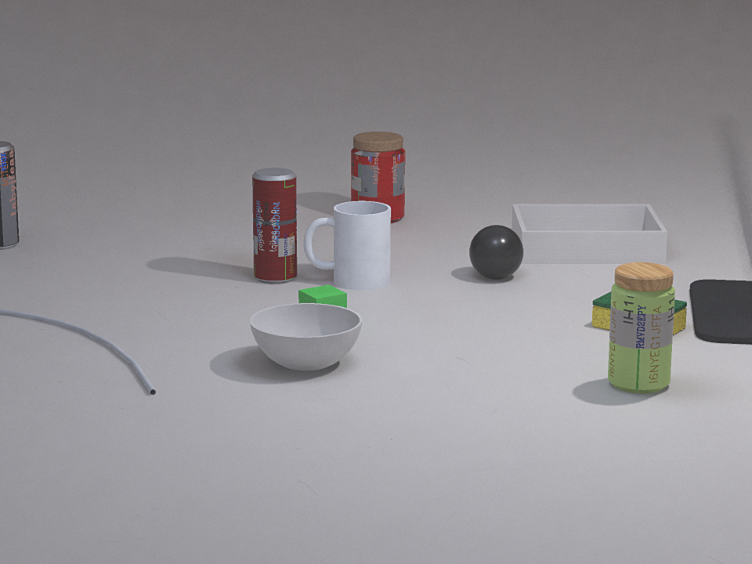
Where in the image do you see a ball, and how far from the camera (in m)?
(496, 252), 2.256 m

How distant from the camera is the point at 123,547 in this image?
1.54m

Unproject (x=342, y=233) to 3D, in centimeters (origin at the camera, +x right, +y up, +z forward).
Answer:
(-4.0, 5.8, 223.7)

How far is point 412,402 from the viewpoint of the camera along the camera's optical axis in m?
1.88

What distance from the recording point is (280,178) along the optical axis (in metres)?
2.23

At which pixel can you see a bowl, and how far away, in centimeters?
[305, 325], 203.2 centimeters

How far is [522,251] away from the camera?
2275 mm

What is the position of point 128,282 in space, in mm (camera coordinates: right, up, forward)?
(-300, 0, 2275)

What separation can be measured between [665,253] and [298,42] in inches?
70.04

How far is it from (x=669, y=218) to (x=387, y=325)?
0.62 metres

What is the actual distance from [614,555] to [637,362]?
391 mm

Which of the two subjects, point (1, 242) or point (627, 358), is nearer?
point (627, 358)

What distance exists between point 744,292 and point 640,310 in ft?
1.24

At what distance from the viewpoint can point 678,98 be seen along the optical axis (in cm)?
341.6

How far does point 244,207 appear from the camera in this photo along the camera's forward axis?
262.7cm

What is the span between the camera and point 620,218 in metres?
2.49

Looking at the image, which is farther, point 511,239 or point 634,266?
point 511,239

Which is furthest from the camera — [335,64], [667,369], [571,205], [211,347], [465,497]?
[335,64]

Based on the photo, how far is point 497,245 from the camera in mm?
2256
